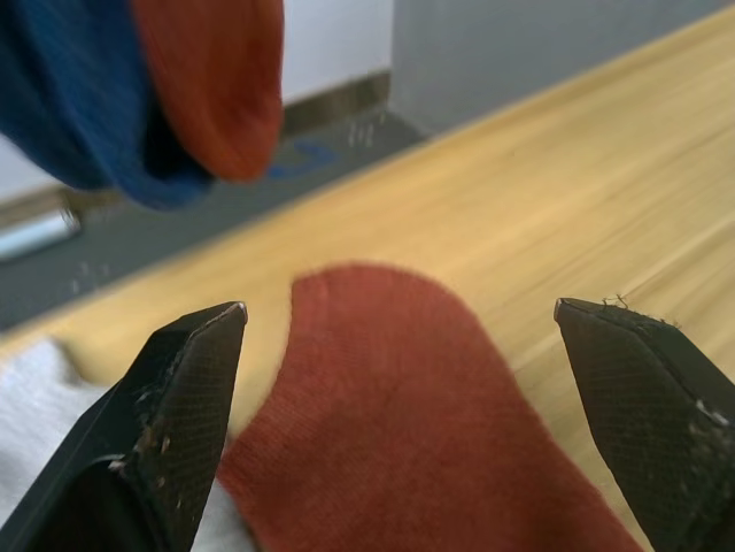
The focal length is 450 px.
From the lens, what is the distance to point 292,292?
162 millimetres

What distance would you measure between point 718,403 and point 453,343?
93 millimetres

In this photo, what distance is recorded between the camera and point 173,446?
0.064 metres

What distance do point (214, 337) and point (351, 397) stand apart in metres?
0.062

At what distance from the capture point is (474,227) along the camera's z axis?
185 mm

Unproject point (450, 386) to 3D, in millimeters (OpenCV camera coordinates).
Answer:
(27, 36, 139)

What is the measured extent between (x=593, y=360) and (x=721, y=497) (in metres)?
0.035

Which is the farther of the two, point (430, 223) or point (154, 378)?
point (430, 223)

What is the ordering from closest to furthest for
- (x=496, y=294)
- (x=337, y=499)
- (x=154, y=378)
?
(x=154, y=378), (x=337, y=499), (x=496, y=294)

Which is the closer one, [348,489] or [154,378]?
[154,378]

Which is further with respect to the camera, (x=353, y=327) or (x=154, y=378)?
(x=353, y=327)

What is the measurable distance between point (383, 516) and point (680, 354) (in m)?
0.080

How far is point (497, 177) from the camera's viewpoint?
0.199 meters

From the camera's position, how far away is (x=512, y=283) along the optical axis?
0.558 ft

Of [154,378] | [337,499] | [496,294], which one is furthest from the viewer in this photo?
[496,294]

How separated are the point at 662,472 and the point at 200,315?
0.086 metres

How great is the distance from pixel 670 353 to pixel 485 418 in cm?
7.1

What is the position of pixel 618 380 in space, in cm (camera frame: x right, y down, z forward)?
(4.6, 1.9, 8.0)

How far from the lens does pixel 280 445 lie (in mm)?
124

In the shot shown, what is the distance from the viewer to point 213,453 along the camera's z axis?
7.9 cm

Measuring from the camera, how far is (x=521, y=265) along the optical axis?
6.89 inches

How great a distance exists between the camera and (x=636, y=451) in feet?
0.242

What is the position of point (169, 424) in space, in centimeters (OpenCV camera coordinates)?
(-2.8, 2.2, 6.4)
